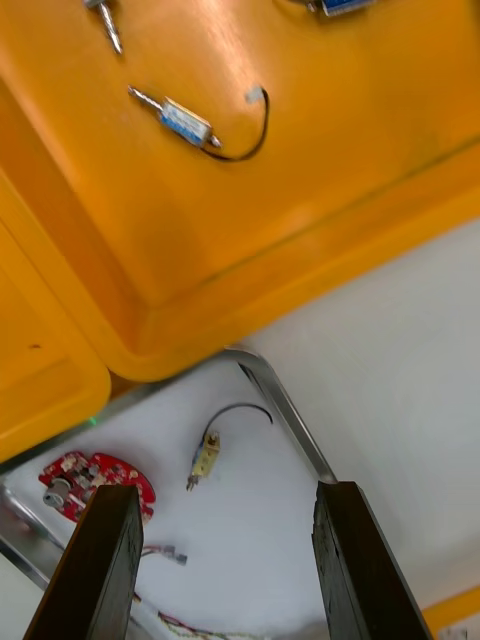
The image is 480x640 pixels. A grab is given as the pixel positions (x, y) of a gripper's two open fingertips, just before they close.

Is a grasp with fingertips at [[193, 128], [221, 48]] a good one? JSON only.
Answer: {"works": false, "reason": "finger_hits_object"}

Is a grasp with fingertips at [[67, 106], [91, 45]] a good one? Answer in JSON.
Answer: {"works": false, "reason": "misses"}

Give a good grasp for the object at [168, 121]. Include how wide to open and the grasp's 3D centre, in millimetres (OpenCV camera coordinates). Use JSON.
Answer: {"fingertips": [[154, 142], [182, 86]], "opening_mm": 36, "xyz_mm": [-37, -117, 233]}

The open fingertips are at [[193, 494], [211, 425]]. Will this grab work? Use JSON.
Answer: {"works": true}

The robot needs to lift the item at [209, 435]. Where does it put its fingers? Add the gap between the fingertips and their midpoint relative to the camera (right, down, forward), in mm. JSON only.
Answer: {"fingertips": [[178, 454], [219, 465]], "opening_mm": 36, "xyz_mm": [-25, 123, 321]}

